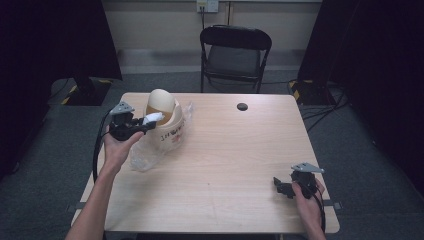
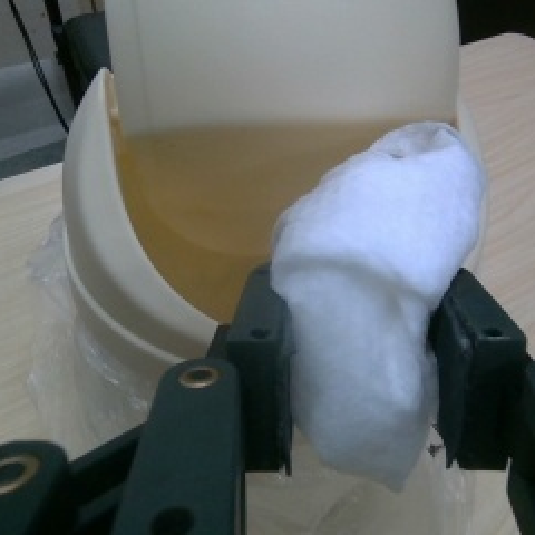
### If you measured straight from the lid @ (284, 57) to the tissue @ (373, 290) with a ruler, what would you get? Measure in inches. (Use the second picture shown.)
2.5 inches

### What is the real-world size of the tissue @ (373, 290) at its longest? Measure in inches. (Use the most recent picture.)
2.7 inches

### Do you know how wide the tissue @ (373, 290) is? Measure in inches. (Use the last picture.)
1.2 inches

